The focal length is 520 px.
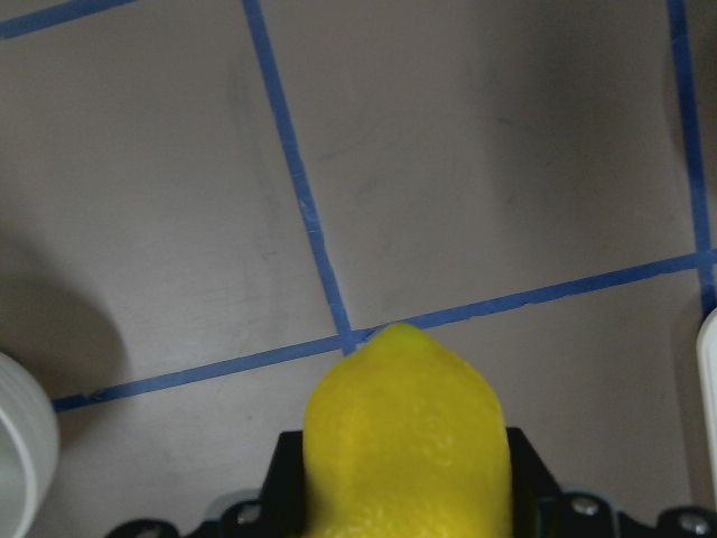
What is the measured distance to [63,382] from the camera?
1.191 ft

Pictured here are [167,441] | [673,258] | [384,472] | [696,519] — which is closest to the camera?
[696,519]

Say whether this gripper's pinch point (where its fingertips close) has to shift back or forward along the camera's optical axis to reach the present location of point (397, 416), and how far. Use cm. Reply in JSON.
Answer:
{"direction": "back", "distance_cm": 2.3}

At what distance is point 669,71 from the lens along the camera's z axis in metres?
0.305

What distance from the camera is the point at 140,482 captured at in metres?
0.382

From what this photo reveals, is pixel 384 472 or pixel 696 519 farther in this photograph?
pixel 384 472

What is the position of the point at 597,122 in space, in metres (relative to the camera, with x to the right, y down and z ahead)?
(0.142, -0.088, 0.313)

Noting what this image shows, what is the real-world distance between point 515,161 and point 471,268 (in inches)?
2.82

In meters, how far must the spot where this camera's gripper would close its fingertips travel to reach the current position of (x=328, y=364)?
0.198

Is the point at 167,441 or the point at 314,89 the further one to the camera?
the point at 167,441

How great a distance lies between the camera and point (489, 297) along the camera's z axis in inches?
13.45

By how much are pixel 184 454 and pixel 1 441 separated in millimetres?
130

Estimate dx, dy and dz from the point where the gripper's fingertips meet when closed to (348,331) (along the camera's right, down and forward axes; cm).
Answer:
(-2.0, -1.6, 18.9)

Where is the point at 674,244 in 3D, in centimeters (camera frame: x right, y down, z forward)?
(20.0, -1.5, 33.1)

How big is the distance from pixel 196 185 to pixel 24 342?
16.6cm

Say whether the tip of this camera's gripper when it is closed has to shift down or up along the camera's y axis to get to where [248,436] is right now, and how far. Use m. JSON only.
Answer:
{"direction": "down", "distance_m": 0.061}

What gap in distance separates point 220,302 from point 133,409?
104mm

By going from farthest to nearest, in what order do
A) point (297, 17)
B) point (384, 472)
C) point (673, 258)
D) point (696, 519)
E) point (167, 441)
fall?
point (167, 441) → point (673, 258) → point (297, 17) → point (384, 472) → point (696, 519)

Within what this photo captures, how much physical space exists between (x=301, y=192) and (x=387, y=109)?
0.072 metres

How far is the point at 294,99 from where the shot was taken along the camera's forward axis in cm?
31.3

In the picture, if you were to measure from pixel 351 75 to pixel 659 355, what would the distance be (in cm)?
27.2

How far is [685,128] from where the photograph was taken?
1.027ft

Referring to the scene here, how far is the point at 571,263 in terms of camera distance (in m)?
0.335

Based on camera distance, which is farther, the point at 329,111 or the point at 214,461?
the point at 214,461

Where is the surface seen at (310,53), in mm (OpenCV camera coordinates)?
(-29, -127, 306)

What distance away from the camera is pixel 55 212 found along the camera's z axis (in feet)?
1.091

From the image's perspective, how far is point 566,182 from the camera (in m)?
0.322
